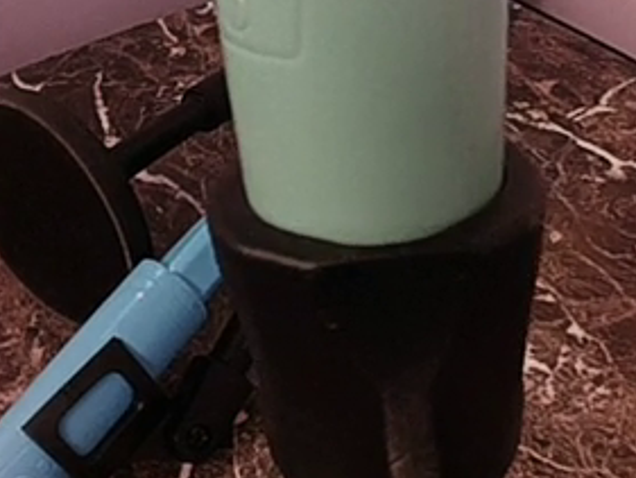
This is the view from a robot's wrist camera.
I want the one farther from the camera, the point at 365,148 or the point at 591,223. The point at 591,223.
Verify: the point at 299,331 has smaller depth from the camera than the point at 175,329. Yes.
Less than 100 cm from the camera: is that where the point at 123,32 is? Yes.
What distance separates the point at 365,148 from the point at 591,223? Around 32.6 cm.
